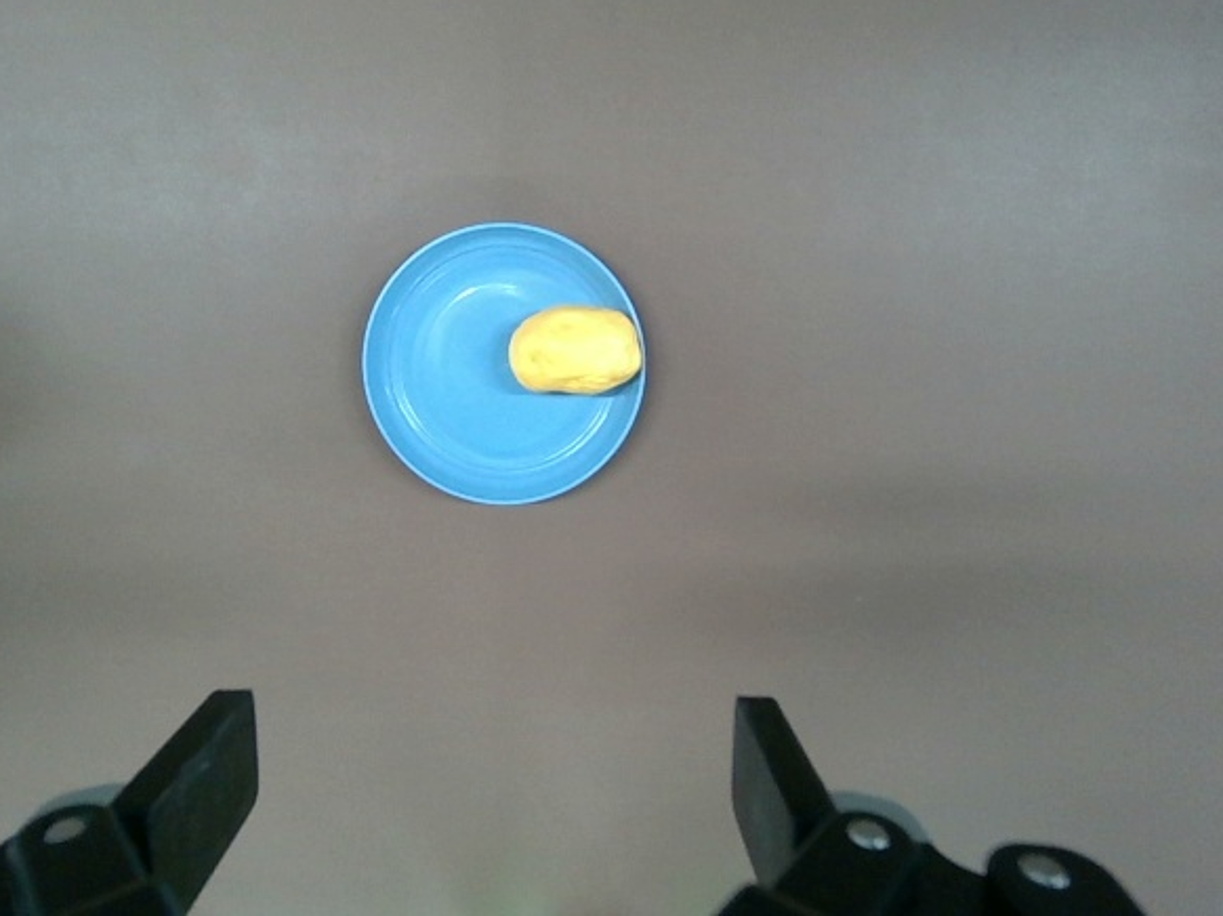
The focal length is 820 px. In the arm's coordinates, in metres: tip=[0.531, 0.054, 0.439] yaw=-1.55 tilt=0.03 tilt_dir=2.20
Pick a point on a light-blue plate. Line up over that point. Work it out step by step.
Light-blue plate: at (457, 402)
Spot straight below the gripper: (551, 416)
Error right in the picture ≈ -0.068 m
Error up in the picture ≈ 0.011 m
Picture right, in the arm's axes = (cos(yaw), sin(yaw)) = (cos(-1.55), sin(-1.55)) = (0.021, -1.000)
Picture up, in the arm's axes = (-sin(yaw), cos(yaw)) = (1.000, 0.021)
Move = error right * picture right + error up * picture up = -0.068 * (0.021, -1.000) + 0.011 * (1.000, 0.021) = (0.010, 0.068) m
Target = tip + move = (0.531, 0.054) + (0.010, 0.068) = (0.541, 0.122) m
Length of the move = sqrt(0.010^2 + 0.068^2) = 0.069 m
Lined up already (within 0.02 m)? 0.069 >= 0.02, so no
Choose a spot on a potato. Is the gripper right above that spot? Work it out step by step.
Potato: at (572, 349)
Spot straight below the gripper: (551, 416)
Error right in the picture ≈ 0.016 m
Error up in the picture ≈ 0.051 m
Picture right, in the arm's axes = (cos(yaw), sin(yaw)) = (cos(-1.55), sin(-1.55)) = (0.021, -1.000)
Picture up, in the arm's axes = (-sin(yaw), cos(yaw)) = (1.000, 0.021)
Move = error right * picture right + error up * picture up = 0.016 * (0.021, -1.000) + 0.051 * (1.000, 0.021) = (0.051, -0.015) m
Target = tip + move = (0.531, 0.054) + (0.051, -0.015) = (0.582, 0.039) m
Length of the move = sqrt(0.051^2 + (-0.015)^2) = 0.053 m
Lined up (within 0.02 m)? 0.053 >= 0.02, so no
